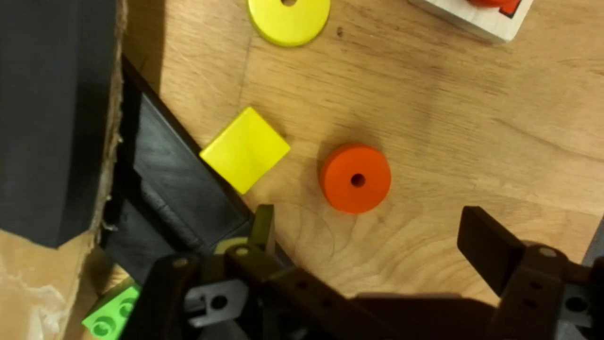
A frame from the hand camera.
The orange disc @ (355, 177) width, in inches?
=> Just about 1.4 inches.
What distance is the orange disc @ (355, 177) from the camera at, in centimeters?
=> Maybe 18.1 centimeters.
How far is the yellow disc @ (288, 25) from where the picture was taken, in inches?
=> It's about 6.0 inches away.
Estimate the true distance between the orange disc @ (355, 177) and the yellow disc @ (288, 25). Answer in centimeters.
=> Looks like 8.1 centimeters.
